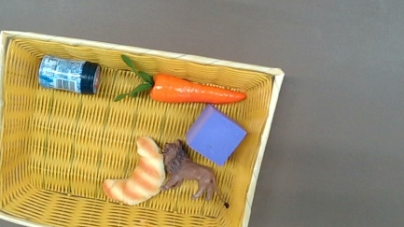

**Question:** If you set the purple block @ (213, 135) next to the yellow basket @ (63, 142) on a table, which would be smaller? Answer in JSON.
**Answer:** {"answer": "purple block"}

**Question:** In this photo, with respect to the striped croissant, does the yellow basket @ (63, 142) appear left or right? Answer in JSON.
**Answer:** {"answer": "left"}

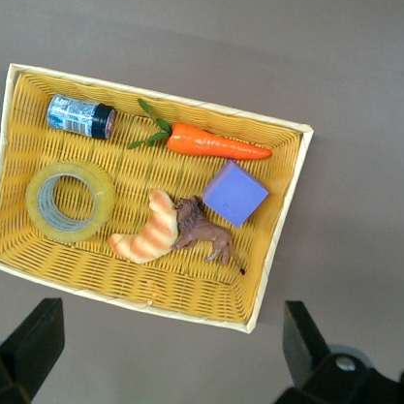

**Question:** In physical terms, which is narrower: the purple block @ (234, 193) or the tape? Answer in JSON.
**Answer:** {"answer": "purple block"}

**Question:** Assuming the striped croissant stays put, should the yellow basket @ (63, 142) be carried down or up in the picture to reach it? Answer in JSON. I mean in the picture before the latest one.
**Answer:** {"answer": "down"}

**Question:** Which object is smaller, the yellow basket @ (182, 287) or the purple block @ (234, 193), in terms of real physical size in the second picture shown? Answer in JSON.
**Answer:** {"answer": "purple block"}

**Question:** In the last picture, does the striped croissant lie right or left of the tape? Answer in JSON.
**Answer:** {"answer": "right"}

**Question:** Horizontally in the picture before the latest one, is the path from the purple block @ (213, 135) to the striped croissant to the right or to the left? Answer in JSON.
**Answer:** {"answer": "left"}

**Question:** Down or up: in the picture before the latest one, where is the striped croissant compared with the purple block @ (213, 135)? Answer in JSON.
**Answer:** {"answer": "down"}

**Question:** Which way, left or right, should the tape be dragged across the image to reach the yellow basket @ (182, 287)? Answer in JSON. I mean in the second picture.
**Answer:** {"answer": "right"}

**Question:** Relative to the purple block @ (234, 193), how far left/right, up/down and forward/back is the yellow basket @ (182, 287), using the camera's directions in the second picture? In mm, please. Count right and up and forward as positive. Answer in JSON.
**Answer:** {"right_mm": -72, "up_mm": -141, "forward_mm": 61}

